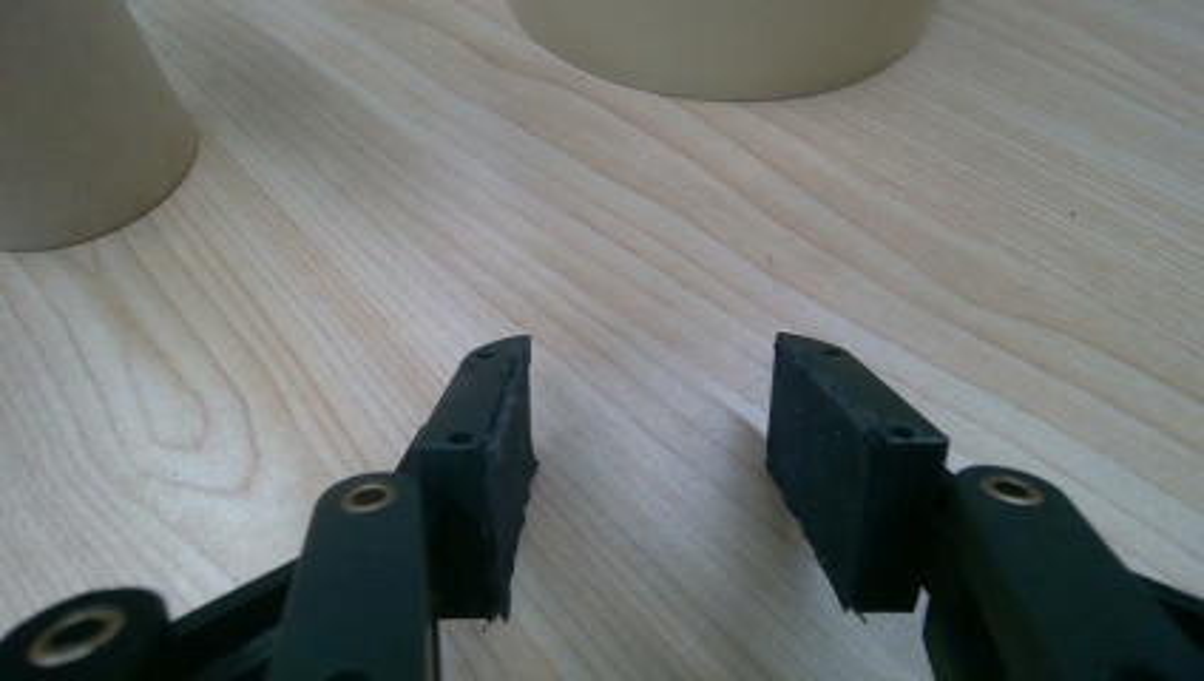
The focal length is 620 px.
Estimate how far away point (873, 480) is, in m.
0.06
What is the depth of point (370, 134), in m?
0.15
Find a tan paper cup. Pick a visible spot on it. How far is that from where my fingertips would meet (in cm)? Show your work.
Where the fingertips would meet: at (649, 376), depth: about 11.2 cm
Tan paper cup: at (688, 49), depth: about 14.8 cm
Forward = object depth - fingertip depth = 14.8 - 11.2 = 3.6 cm
Right of the fingertips: about 1.2 cm
Down from the fingertips: about -7.7 cm
Distance = sqrt(forward^2 + right^2 + down^2) = sqrt(3.6^2 + 1.2^2 + (-7.7)^2) = 8.6 cm
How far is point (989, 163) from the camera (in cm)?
14.7
